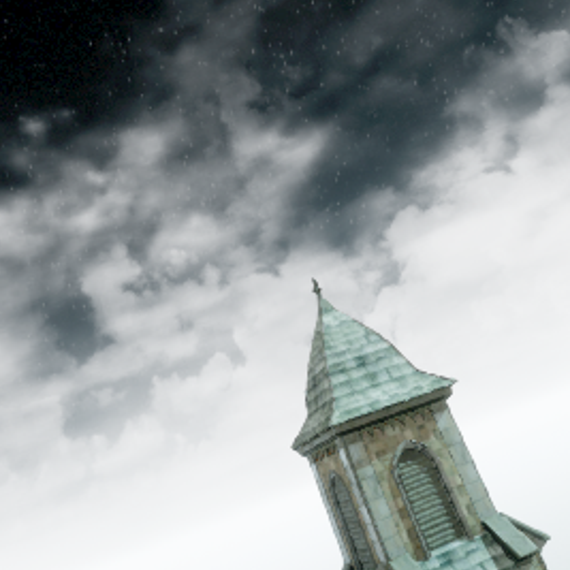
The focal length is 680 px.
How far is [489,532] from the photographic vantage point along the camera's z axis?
28.4 m

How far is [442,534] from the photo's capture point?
28.2 metres

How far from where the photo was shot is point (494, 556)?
1096 inches

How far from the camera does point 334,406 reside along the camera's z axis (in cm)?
2895

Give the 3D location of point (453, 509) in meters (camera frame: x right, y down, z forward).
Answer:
(6.22, 8.73, 28.72)

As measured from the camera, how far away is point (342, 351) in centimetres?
3080

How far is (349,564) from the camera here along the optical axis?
31036 mm

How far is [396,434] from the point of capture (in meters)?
29.1

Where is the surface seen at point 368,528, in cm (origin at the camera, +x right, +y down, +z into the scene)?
(294, 938, 2830)

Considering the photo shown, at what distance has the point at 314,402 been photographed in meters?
32.0

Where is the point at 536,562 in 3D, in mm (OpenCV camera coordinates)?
(9168, 10478, 28721)

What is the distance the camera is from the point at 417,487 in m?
28.7
